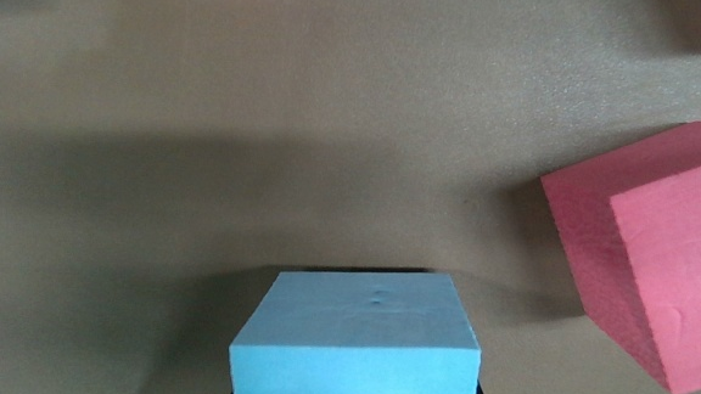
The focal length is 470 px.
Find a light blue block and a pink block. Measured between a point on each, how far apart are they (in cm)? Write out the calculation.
Light blue block: pixel (355, 365), depth ~ 11.3 cm
Pink block: pixel (666, 219), depth ~ 11.8 cm
Offset across the image ~ 8.6 cm
Depth offset = 11.8 - 11.3 = 0.5 cm
Distance = sqrt(offset across the image**2 + depth offset**2) = sqrt(8.6**2 + 0.5**2) = 8.6 cm
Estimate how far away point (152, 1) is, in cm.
16.9
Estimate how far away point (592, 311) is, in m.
0.176
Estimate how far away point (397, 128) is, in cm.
17.5
